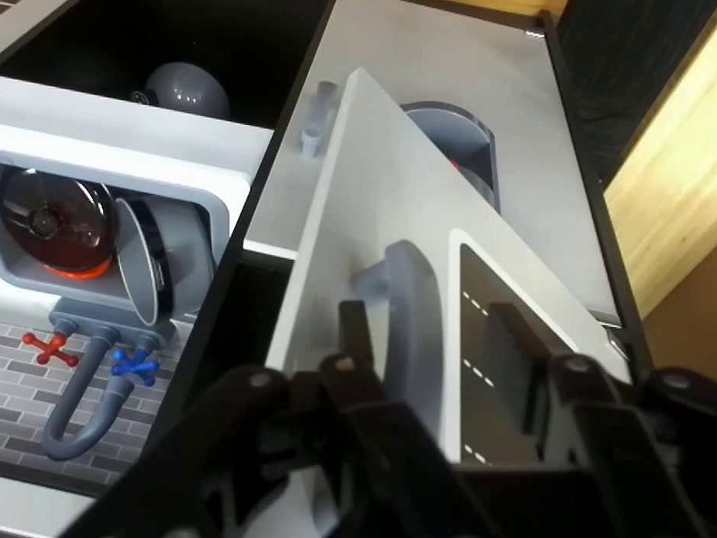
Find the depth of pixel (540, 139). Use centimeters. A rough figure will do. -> 58 cm
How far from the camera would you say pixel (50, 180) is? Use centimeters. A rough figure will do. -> 50 cm
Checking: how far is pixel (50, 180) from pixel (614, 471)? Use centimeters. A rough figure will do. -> 54 cm
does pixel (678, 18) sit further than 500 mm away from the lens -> yes
